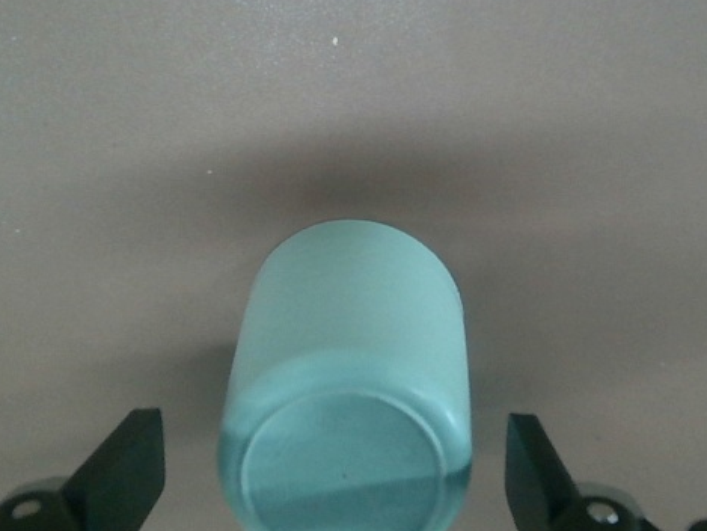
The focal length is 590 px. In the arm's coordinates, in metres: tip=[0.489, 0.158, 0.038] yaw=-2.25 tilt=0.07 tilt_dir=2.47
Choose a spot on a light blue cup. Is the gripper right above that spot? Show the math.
Light blue cup: pixel (347, 442)
Where the gripper would land: (340, 427)
Error right in the picture ≈ 0.004 m
Error up in the picture ≈ 0.020 m (measured parallel to the ground, though from here the point appears below the landing spot)
Picture right, in the arm's axes = (cos(yaw), sin(yaw)) = (cos(-2.25), sin(-2.25)) = (-0.628, -0.778)
Picture up, in the arm's axes = (-sin(yaw), cos(yaw)) = (0.778, -0.628)
Move = error right × picture right + error up × picture up = 0.004 × (-0.628, -0.778) + 0.020 × (0.778, -0.628) = (0.013, -0.016) m
New position = tip + move = (0.489, 0.158) + (0.013, -0.016) = (0.502, 0.142) m
Distance to move = √(0.013² + (-0.016)²) = 0.021 m
Lined up (within 0.02 m)? 0.021 ≥ 0.02, so no
